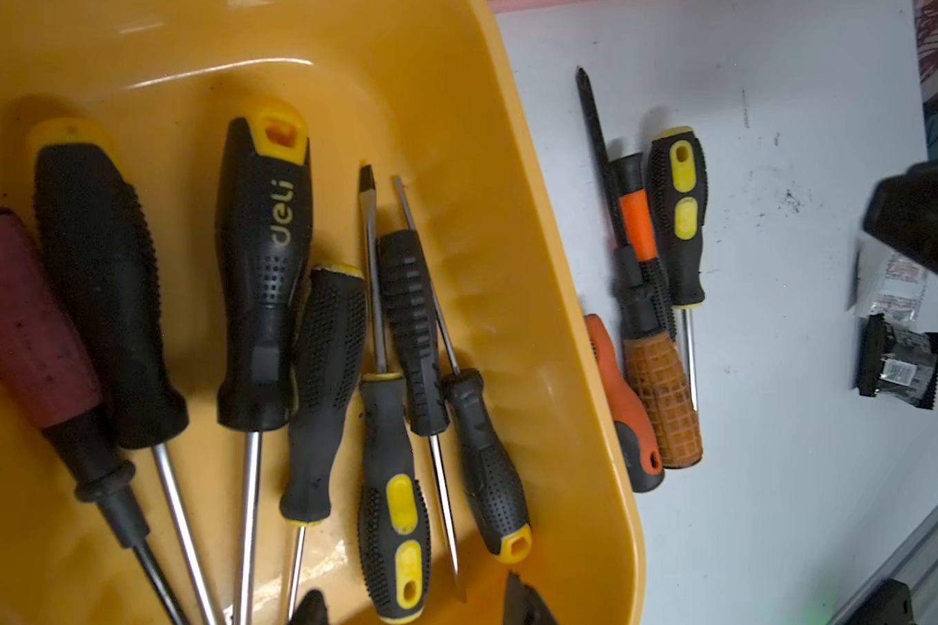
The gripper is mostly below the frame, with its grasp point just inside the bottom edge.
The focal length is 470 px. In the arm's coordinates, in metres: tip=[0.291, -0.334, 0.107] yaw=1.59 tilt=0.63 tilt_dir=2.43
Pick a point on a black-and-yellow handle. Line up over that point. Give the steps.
Black-and-yellow handle: at (397, 511)
Going straight down, the gripper lands at: (325, 499)
Error right in the picture ~ 0.024 m
Error up in the picture ~ -0.005 m
Picture right, in the arm's axes = (cos(yaw), sin(yaw)) = (cos(1.59), sin(1.59)) = (-0.019, 1.000)
Picture up, in the arm's axes = (-sin(yaw), cos(yaw)) = (-1.000, -0.019)
Move = error right * picture right + error up * picture up = 0.024 * (-0.019, 1.000) + (-0.005) * (-1.000, -0.019) = (0.005, 0.024) m
Target = tip + move = (0.291, -0.334) + (0.005, 0.024) = (0.296, -0.310) m
Distance to move = sqrt(0.005**2 + 0.024**2) = 0.025 m
Already lined up (within 0.02 m)? 0.025 >= 0.02, so no
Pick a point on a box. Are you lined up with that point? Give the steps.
Box: at (187, 23)
Going straight down, the gripper lands at: (325, 499)
Error right in the picture ~ -0.041 m
Error up in the picture ~ 0.137 m
Picture right, in the arm's axes = (cos(yaw), sin(yaw)) = (cos(1.59), sin(1.59)) = (-0.019, 1.000)
Picture up, in the arm's axes = (-sin(yaw), cos(yaw)) = (-1.000, -0.019)
Move = error right * picture right + error up * picture up = -0.041 * (-0.019, 1.000) + 0.137 * (-1.000, -0.019) = (-0.136, -0.044) m
Target = tip + move = (0.291, -0.334) + (-0.136, -0.044) = (0.155, -0.378) m
Distance to move = sqrt((-0.136)**2 + (-0.044)**2) = 0.143 m
Lined up (within 0.02 m)? 0.143 >= 0.02, so no
